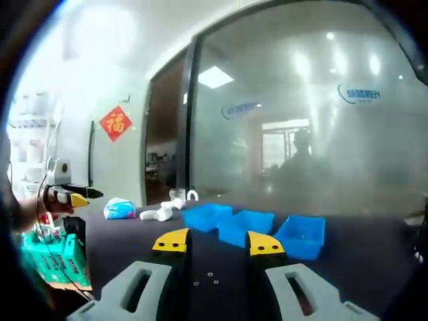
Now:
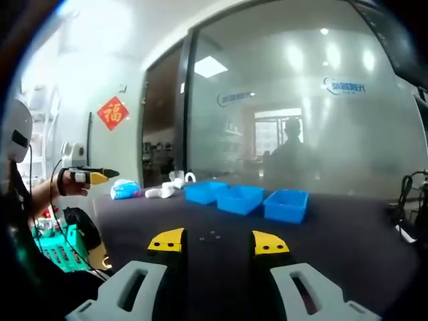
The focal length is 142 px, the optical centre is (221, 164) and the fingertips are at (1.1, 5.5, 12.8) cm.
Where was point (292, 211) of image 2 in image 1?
[309, 247]
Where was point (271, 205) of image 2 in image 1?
[284, 239]
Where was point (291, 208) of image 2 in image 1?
[308, 244]
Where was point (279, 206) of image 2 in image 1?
[295, 241]
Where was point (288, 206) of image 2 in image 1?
[305, 241]
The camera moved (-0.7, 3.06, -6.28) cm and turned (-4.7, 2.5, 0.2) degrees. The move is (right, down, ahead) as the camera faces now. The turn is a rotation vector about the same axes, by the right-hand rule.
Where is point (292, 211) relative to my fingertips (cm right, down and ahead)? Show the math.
Match in image 1: (309, 247)
Lens distortion: too large to triangulate
Depth: about 32.2 cm
Right of the camera: about 18.4 cm
Down from the camera: about 12.2 cm
Offset = (right, down, depth) - fingertips = (18.4, 12.2, 32.2) - (1.1, 5.5, 12.8) = (17.3, 6.7, 19.4) cm
Between the fingers? no
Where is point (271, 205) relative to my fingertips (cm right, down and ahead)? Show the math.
Match in image 1: (284, 239)
Lens distortion: too large to triangulate
Depth: about 35.8 cm
Right of the camera: about 13.7 cm
Down from the camera: about 11.1 cm
Offset = (right, down, depth) - fingertips = (13.7, 11.1, 35.8) - (1.1, 5.5, 12.8) = (12.6, 5.6, 23.0) cm
Between the fingers? no
